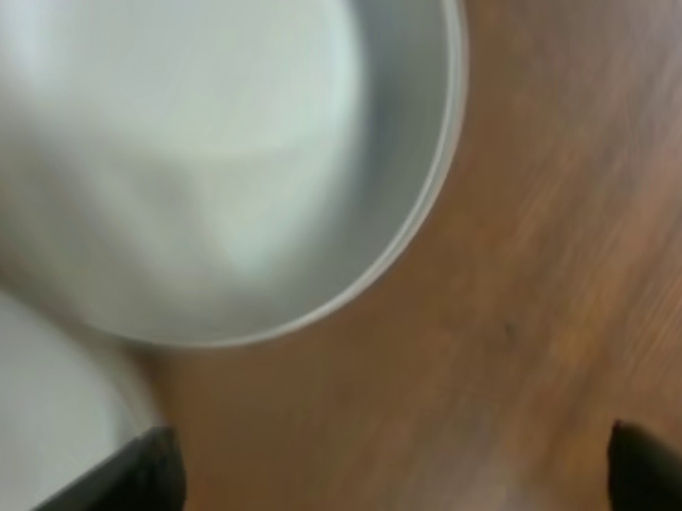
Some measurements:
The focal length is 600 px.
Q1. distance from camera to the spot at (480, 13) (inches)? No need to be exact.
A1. about 9 in

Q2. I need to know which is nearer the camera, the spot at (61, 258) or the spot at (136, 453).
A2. the spot at (136, 453)

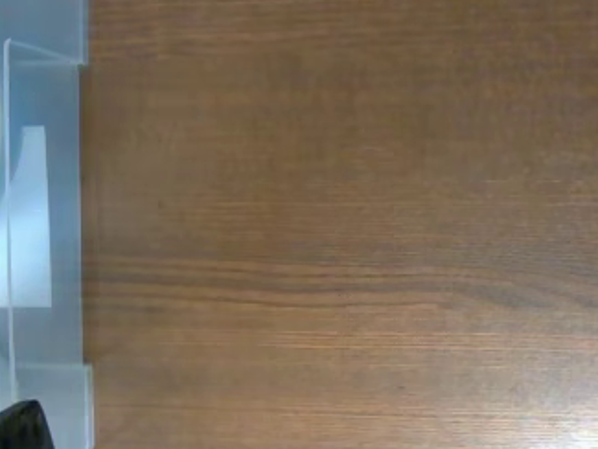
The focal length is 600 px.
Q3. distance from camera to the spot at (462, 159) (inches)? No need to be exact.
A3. about 15 in

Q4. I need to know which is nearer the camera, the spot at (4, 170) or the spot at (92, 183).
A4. the spot at (4, 170)

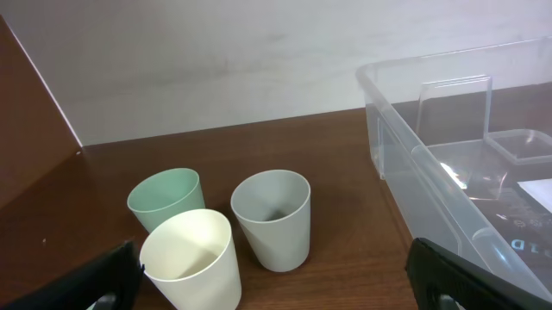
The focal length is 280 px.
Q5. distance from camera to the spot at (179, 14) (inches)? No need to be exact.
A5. about 22 in

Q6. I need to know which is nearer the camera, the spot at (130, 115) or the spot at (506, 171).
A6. the spot at (506, 171)

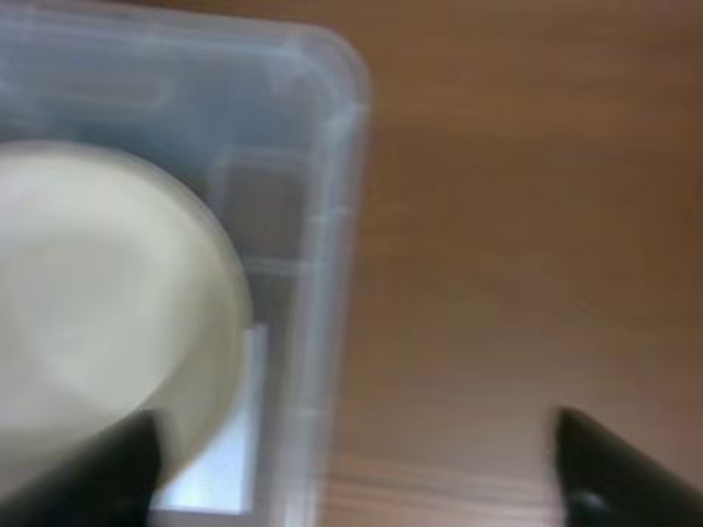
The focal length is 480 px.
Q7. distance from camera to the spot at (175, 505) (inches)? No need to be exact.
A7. about 12 in

